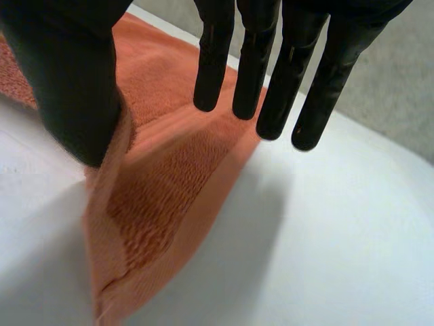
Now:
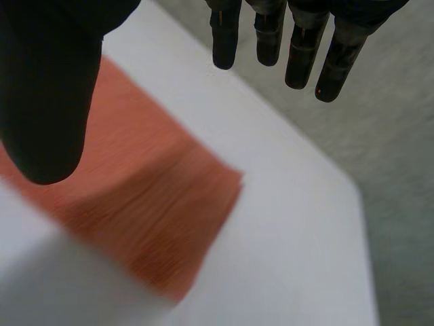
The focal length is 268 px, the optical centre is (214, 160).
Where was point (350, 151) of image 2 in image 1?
[410, 122]
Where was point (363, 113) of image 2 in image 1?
[417, 73]
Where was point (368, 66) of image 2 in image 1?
[412, 18]
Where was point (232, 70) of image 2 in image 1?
hidden
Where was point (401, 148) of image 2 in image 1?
out of view
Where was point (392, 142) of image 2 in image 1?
out of view
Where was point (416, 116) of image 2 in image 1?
out of view
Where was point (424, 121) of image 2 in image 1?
out of view
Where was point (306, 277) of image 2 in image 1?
out of view
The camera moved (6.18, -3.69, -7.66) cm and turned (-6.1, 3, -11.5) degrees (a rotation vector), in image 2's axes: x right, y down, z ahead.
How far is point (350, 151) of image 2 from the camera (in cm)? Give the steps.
Match in image 1: (410, 122)
Lens distortion: small
Corrected for the turn = (410, 122) rotated by (6.1, -3, 11.5) degrees = (398, 132)
Shift in x = 398 − 350 = 48 px
Pixels from centre = 398 − 214 = 184 px
Depth = (focal length × move right − pixels from centre × move ahead) ÷ shift = (268 × 6.18 − 184 × (-7.66)) ÷ 48 = (1656.24 − (-1409.44)) ÷ 48 = 3065.68 ÷ 48 = 63.9 cm
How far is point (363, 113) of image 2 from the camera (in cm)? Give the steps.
Match in image 1: (417, 73)
Lens distortion: small
Corrected for the turn = (417, 73) rotated by (6.1, -3, 11.5) degrees = (418, 86)
Shift in x = 418 − 363 = 55 px
Pixels from centre = 418 − 214 = 204 px
Depth = (focal length × move right − pixels from centre × move ahead) ÷ shift = (268 × 6.18 − 204 × (-7.66)) ÷ 55 = (1656.24 − (-1562.64)) ÷ 55 = 3218.88 ÷ 55 = 58.5 cm
